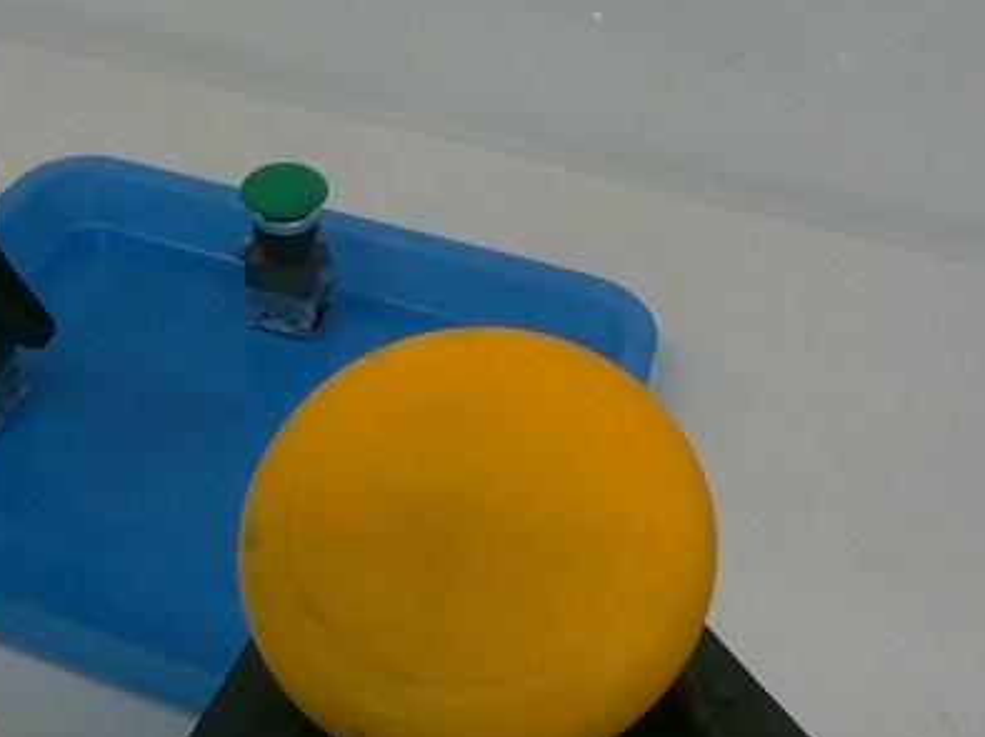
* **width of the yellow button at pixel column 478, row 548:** 3.6 centimetres
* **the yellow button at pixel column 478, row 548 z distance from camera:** 7.0 centimetres
